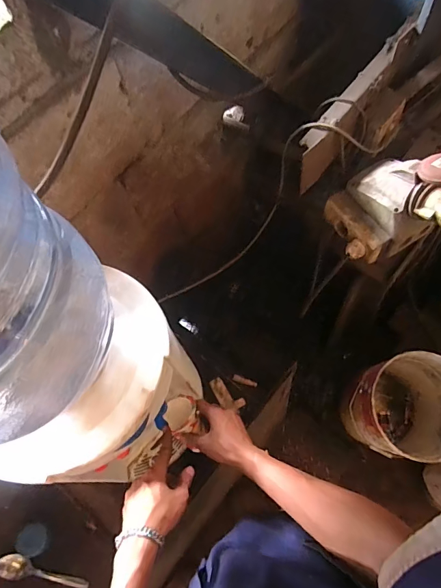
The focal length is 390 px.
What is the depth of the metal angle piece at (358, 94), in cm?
71.8
